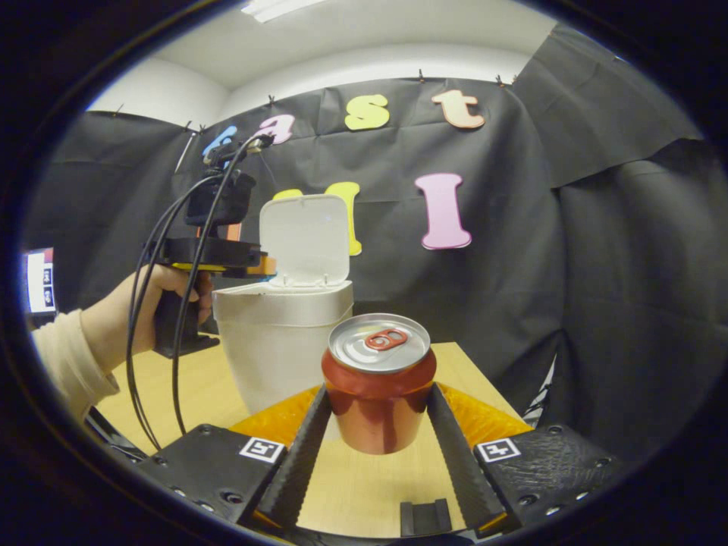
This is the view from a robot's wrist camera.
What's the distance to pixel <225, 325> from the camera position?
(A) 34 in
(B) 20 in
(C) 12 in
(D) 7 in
C
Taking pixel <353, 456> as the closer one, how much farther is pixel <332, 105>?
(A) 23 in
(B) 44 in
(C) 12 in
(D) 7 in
A
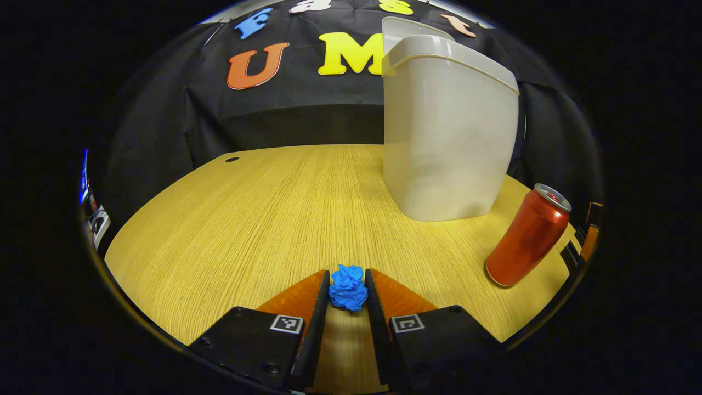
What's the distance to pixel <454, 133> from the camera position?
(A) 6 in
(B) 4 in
A
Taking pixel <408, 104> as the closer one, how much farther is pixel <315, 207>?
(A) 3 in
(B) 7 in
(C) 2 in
A
